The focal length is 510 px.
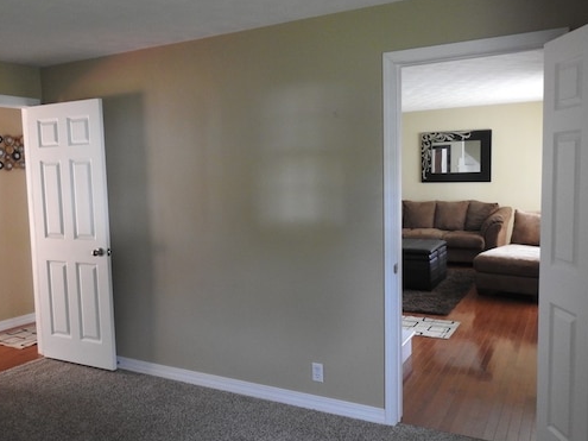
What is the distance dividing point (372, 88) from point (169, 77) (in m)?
1.43

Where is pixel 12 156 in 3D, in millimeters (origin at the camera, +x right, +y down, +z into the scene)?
(-2779, -634, 4838)

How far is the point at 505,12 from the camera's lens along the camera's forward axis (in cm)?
254

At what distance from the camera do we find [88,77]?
375 centimetres

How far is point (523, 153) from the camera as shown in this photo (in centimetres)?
762

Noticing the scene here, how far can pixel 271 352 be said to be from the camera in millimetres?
3266

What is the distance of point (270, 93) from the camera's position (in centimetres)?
312

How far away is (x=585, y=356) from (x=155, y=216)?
2670 mm

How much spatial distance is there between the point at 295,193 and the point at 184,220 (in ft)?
2.83

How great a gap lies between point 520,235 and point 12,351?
20.0 ft

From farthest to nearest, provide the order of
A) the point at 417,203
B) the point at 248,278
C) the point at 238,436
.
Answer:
the point at 417,203, the point at 248,278, the point at 238,436

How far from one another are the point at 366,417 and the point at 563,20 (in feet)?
7.54

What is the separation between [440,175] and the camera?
323 inches

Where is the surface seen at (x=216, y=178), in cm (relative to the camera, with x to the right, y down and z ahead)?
(-51, -28, 334)

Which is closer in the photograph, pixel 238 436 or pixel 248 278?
pixel 238 436

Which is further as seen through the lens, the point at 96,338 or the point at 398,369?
the point at 96,338

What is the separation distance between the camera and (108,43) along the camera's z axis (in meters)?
3.29

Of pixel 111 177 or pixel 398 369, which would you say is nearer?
pixel 398 369

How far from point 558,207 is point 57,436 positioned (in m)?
2.83

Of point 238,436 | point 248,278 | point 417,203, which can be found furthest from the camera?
point 417,203

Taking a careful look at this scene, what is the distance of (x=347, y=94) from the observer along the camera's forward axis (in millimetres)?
2912

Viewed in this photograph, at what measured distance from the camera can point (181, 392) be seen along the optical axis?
3.37 meters

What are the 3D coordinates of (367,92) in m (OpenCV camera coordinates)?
(0.41, -0.71, 2.86)
